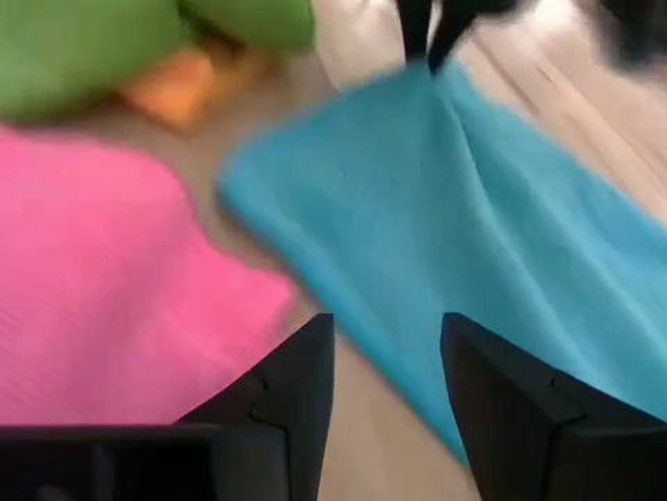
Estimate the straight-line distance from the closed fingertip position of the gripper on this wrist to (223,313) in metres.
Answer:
0.06

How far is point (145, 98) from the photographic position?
0.652 ft

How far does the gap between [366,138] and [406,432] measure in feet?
0.45

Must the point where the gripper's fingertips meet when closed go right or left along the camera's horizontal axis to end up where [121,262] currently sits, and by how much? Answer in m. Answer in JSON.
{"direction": "left", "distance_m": 0.072}

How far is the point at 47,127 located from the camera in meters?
0.18

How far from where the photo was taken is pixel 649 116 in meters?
0.33

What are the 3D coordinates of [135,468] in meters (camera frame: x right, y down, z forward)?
(-0.016, 0.017, 0.036)

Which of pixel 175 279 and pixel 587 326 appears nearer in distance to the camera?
pixel 175 279

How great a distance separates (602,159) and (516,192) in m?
0.10

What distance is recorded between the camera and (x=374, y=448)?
5.52 inches

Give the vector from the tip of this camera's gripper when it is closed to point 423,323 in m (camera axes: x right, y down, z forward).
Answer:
(0.017, 0.008, 0.057)

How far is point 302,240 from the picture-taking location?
0.18 m

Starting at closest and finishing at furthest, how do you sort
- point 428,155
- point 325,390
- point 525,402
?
point 525,402 < point 325,390 < point 428,155

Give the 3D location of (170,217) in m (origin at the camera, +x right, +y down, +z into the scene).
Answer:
(-0.053, -0.011, 0.150)

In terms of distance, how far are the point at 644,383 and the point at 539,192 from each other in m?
0.10

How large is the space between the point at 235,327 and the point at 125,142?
102 millimetres

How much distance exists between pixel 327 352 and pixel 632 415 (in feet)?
0.17

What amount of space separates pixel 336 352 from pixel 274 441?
0.343ft

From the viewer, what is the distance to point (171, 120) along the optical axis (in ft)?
0.66

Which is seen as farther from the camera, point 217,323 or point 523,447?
point 217,323

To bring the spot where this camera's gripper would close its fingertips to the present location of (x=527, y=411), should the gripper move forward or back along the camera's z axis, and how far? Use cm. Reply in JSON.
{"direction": "back", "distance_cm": 4.3}

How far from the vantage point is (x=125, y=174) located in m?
0.15

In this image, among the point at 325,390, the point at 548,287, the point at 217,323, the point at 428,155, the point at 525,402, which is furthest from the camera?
the point at 428,155

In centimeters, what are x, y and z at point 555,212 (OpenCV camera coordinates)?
(11.1, -1.9, 21.9)

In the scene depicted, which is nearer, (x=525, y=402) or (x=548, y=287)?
(x=525, y=402)

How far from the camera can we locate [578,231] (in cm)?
21.6

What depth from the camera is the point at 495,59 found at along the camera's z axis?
0.33 meters
